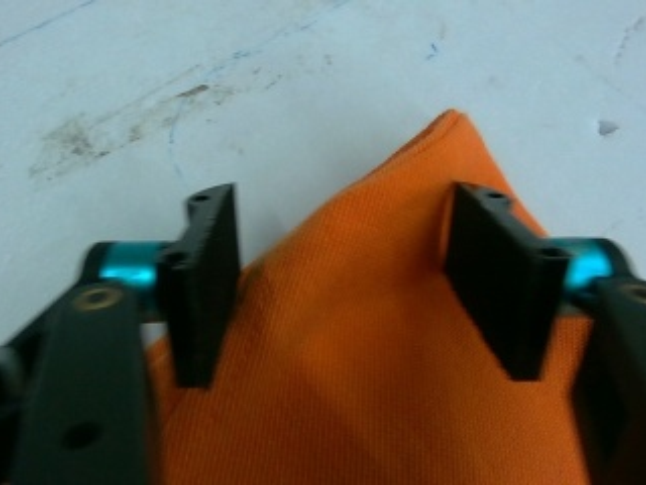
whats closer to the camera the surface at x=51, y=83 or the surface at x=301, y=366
The surface at x=301, y=366.
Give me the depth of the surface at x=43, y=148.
12.9cm.
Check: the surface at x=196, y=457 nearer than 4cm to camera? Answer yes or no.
No.
